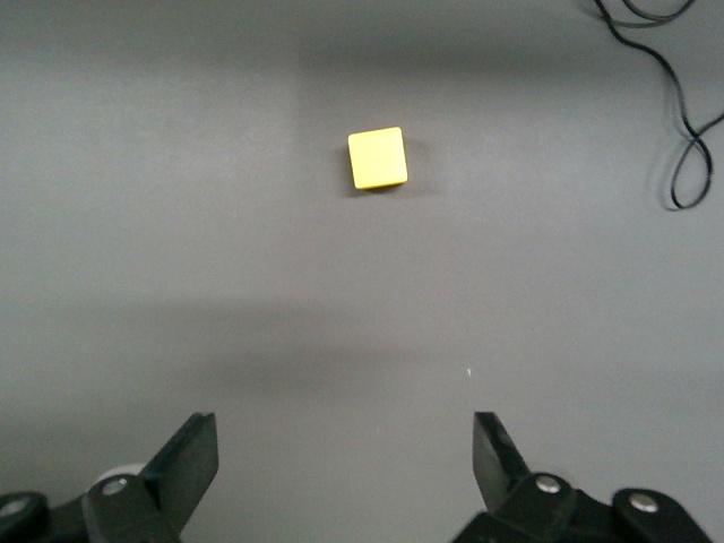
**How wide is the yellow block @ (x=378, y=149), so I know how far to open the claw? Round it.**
about 5 centimetres

